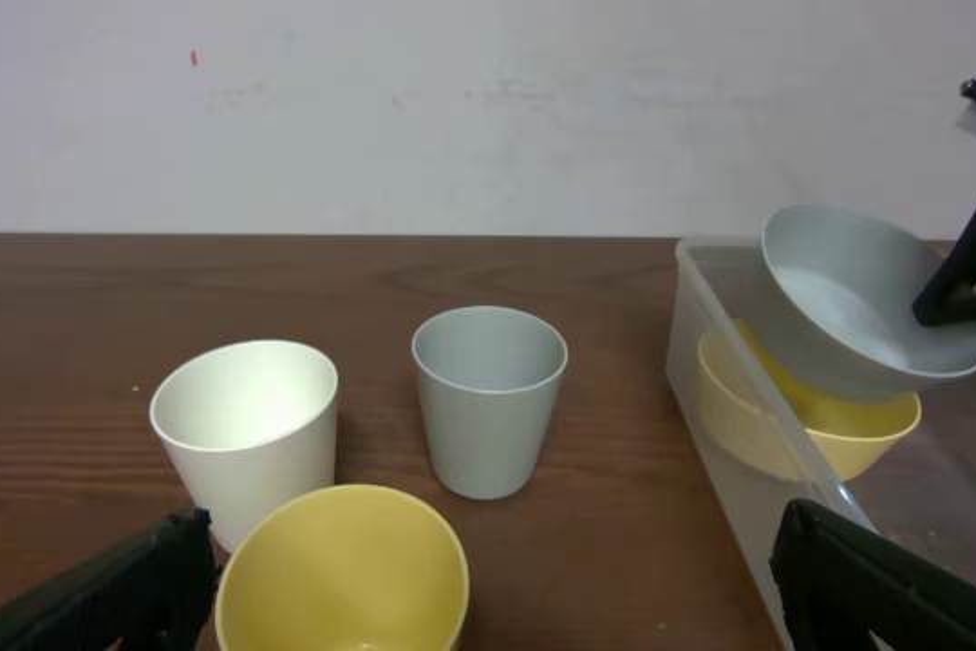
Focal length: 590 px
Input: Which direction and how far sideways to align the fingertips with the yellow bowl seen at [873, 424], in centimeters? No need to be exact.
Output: Right: 21 cm.
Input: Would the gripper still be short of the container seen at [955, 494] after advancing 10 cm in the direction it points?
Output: Yep.
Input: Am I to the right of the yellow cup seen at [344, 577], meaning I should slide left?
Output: Yep.
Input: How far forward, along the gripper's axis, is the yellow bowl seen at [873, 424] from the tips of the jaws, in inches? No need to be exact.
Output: About 8 in.
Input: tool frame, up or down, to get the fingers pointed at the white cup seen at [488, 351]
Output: Down.
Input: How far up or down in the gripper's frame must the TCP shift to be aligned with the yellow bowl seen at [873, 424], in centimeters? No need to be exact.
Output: Down: 12 cm.
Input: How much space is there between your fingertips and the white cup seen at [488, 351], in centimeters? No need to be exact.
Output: About 23 cm.
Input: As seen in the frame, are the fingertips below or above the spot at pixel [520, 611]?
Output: Above.
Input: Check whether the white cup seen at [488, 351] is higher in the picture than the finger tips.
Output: Yep.
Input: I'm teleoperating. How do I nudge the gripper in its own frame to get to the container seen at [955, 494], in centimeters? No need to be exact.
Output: Right: 27 cm, down: 16 cm, forward: 18 cm.
